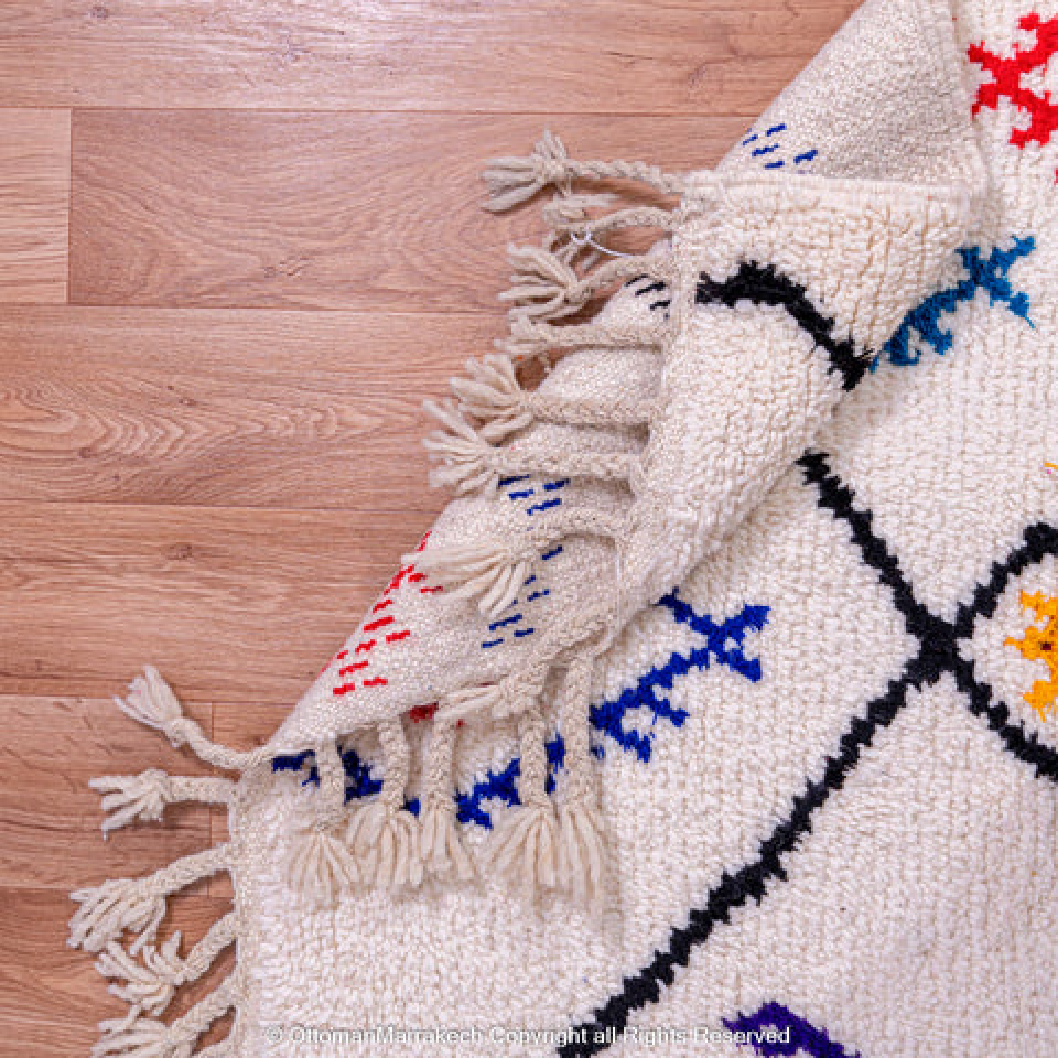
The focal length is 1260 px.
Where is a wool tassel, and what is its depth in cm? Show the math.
Location: (580, 792)
Endpoints: (576, 655), (594, 913)
Span in pixels = √((594 − 576)² + (913 − 655)²) = 259 px
Real span ≈ 12.0 cm
Distance = focal length × real span ÷ span in pixels = 1260 × 12.0 ÷ 259 = 58.4 cm
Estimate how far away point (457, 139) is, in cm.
65.7
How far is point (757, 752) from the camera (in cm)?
59.0
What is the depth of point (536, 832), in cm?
58.3
